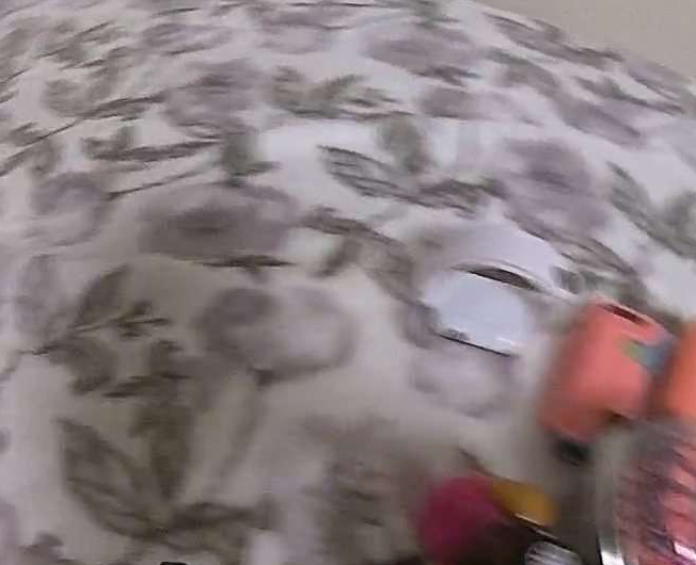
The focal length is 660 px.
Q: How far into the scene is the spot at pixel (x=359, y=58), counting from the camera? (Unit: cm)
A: About 40.7cm
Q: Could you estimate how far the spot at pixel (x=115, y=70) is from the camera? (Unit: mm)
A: About 406mm
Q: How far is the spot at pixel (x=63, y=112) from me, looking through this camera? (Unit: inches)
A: About 14.9in
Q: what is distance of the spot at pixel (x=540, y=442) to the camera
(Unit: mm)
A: About 237mm
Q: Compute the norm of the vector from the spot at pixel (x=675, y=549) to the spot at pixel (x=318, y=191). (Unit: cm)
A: About 23.1cm
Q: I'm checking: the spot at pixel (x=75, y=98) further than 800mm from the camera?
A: No
